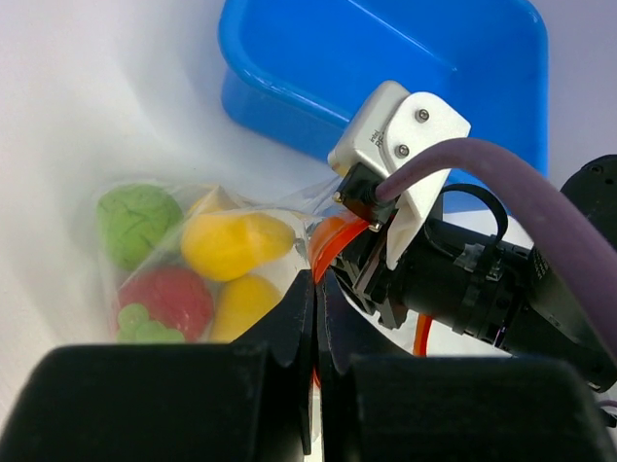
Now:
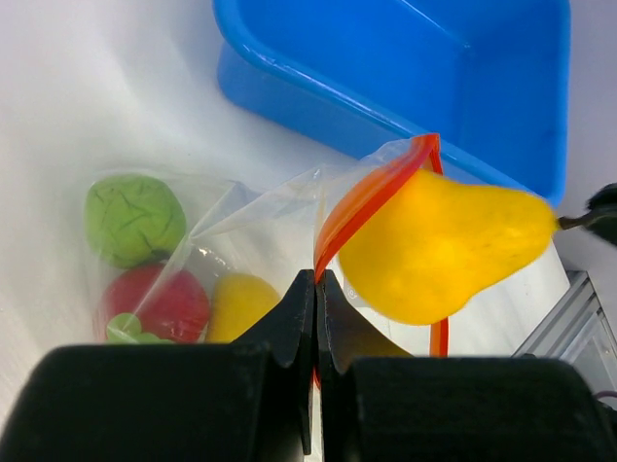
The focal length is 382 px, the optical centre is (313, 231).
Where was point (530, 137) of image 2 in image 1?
[511, 151]
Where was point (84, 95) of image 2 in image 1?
[100, 115]
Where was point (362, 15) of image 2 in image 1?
[353, 41]
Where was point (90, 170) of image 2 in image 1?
[104, 182]
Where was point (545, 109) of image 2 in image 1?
[524, 125]
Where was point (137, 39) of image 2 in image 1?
[148, 65]
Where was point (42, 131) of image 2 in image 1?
[62, 147]
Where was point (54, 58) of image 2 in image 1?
[75, 83]
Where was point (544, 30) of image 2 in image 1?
[521, 53]
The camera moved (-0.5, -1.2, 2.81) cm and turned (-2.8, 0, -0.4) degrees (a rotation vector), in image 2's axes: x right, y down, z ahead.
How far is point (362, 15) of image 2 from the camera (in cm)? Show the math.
Match in image 1: (353, 41)
Lens distortion: small
Corrected for the turn = (353, 41) rotated by (2.8, 0, 0.4) degrees = (355, 17)
Shift in x = 355 − 362 = -7 px, too small to triangulate
Depth by eye ≈ 46.4 cm
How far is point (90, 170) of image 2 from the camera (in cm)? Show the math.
Match in image 1: (104, 182)
Lens distortion: small
Corrected for the turn = (104, 182) rotated by (2.8, 0, 0.4) degrees = (103, 161)
Shift in x = 103 − 90 = 13 px
Pixels from centre = 103 − 313 = -210 px
Depth = (focal length × move right − pixels from centre × move ahead) / shift = (382 × (-0.5) − (-210) × 2.81) / 13 = (-191 − (-590.1)) / 13 = 399.1 / 13 = 30.7 cm
